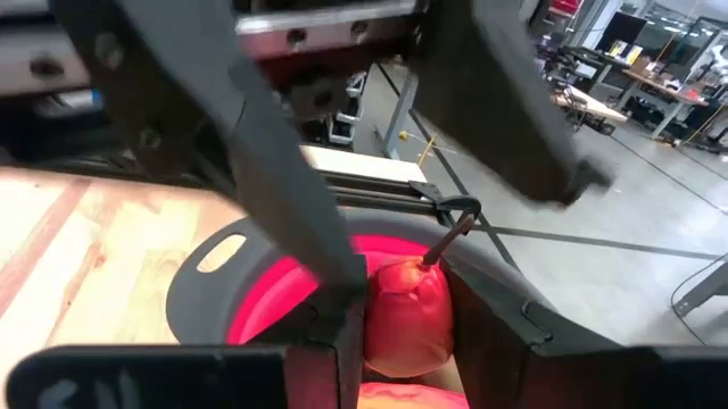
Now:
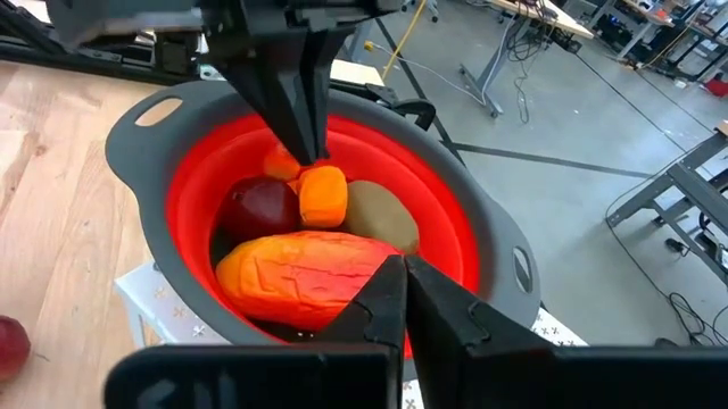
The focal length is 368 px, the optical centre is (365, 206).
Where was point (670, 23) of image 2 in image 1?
[703, 102]
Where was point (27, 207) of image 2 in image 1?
[79, 322]
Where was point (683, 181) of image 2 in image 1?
out of view
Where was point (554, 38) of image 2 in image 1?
[585, 121]
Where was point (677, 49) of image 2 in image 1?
[715, 125]
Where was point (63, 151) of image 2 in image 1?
[119, 261]
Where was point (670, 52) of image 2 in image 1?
[708, 129]
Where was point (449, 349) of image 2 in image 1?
on the gripper
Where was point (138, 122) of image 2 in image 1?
[200, 267]
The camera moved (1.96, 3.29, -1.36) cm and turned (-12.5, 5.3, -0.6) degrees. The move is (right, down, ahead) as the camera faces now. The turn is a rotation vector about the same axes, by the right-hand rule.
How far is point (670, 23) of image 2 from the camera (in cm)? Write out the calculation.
Match in image 1: (703, 102)
Lens distortion: small
With the camera's turn undone = (703, 102) rotated by (12.5, -5.3, 0.6) degrees = (671, 24)
Shift in x = 671 − 670 = 1 px, too small to triangulate
Estimated depth ≈ 504.1 cm
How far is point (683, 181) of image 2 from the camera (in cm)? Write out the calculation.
Match in image 1: out of view, so can't triangulate
Estimated depth ≈ 212.4 cm
